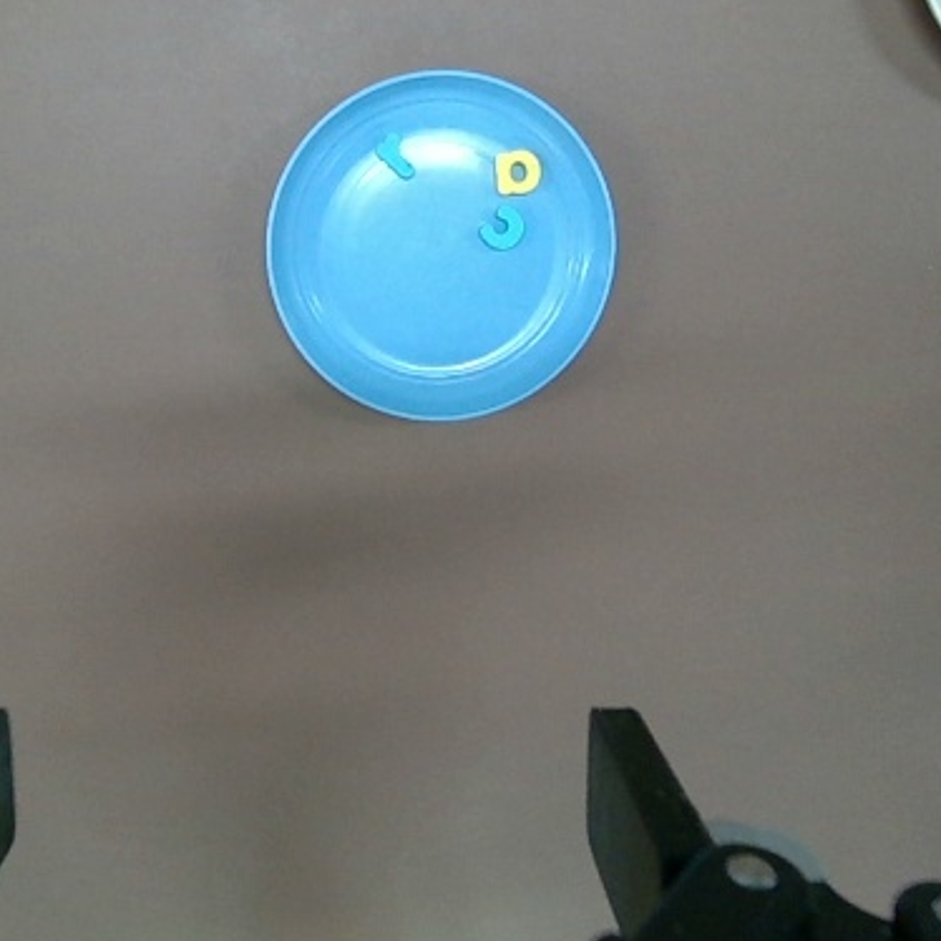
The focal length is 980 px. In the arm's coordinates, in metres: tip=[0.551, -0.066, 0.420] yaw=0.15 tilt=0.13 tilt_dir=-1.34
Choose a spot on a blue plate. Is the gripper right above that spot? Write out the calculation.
Blue plate: pixel (444, 217)
Where the gripper would land: (340, 317)
Offset right in the image ≈ 0.060 m
Offset up in the image ≈ 0.056 m
Image right, in the arm's axes = (cos(yaw), sin(yaw)) = (cos(0.15), sin(0.15)) = (0.989, 0.149)
Image up, in the arm's axes = (-sin(yaw), cos(yaw)) = (-0.149, 0.989)
Move = offset right × image right + offset up × image up = 0.060 × (0.989, 0.149) + 0.056 × (-0.149, 0.989) = (0.051, 0.064) m
New position = tip + move = (0.551, -0.066) + (0.051, 0.064) = (0.602, -0.002) m
Length of the move = √(0.051² + 0.064²) = 0.082 m
Lined up (within 0.02 m)? 0.082 ≥ 0.02, so no
